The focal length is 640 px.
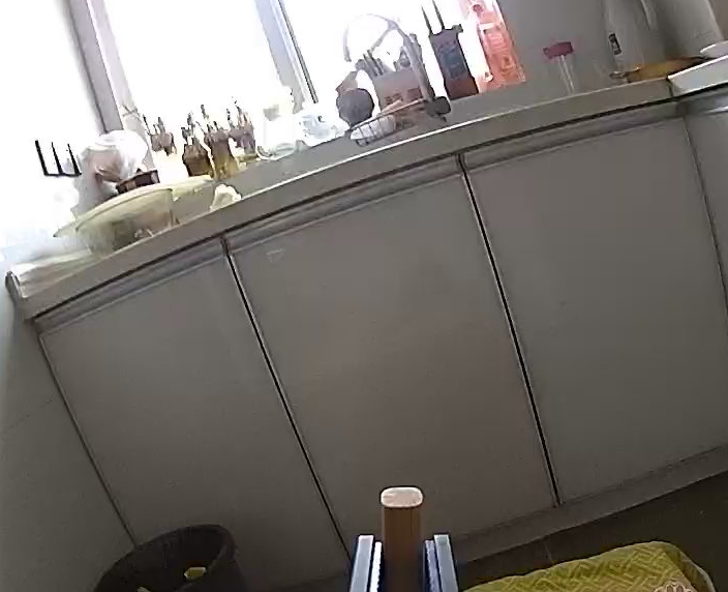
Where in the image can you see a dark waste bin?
(174, 574)

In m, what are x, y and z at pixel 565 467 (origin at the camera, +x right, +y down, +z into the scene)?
(0.363, 0.303, 1.080)

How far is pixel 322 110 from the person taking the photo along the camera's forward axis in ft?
5.273

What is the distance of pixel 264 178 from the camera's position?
157.2 centimetres

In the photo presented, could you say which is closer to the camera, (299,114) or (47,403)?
(47,403)

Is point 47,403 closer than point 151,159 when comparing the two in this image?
Yes

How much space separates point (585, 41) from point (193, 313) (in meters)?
1.132

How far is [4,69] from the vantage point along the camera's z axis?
1205 mm

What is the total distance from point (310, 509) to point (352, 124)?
930mm

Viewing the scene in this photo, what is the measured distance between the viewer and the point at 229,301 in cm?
104.6

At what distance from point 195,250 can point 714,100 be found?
86.5cm

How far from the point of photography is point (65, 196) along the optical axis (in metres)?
1.354

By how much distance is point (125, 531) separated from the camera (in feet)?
3.648

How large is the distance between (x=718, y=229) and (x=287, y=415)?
32.05 inches

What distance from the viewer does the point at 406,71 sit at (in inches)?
59.02

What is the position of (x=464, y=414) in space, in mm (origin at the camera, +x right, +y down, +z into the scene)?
(172, 200, 1065)

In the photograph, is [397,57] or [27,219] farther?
[397,57]

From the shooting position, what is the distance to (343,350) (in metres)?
1.052
